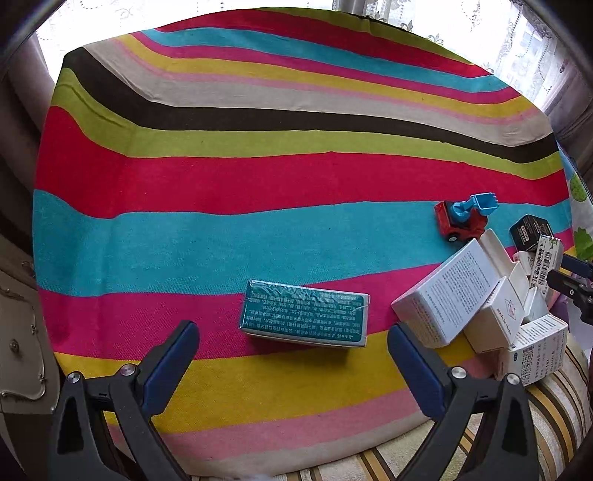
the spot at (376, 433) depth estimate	11 centimetres
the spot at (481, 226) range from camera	16 centimetres
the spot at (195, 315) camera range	13 centimetres
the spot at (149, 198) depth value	16 centimetres
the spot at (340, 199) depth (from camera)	19 centimetres
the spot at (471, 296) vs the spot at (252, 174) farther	the spot at (252, 174)
